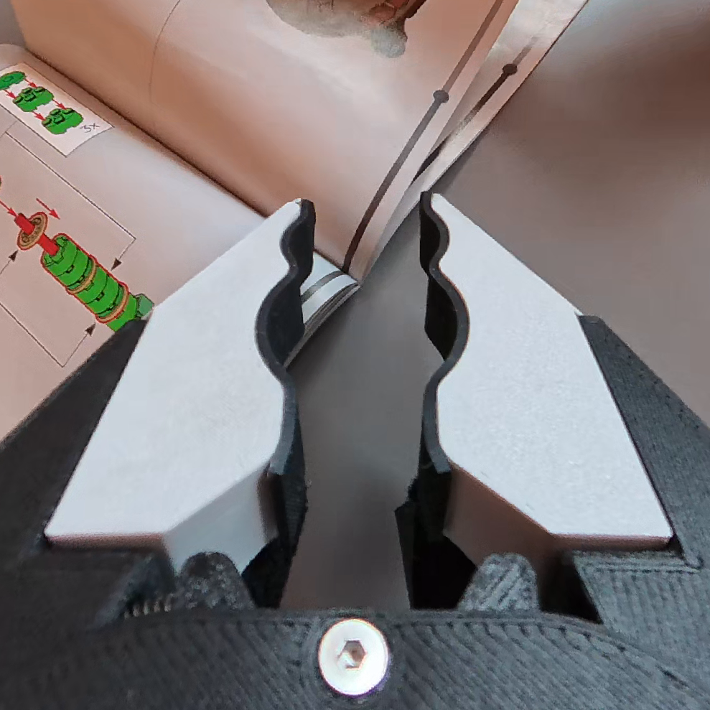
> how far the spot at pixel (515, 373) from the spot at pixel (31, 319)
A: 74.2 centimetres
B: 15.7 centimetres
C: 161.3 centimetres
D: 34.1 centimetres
B
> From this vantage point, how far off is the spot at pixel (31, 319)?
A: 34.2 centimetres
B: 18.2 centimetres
B
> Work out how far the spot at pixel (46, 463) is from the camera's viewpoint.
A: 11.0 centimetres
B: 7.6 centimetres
B
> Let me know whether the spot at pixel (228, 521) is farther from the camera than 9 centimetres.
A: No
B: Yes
A
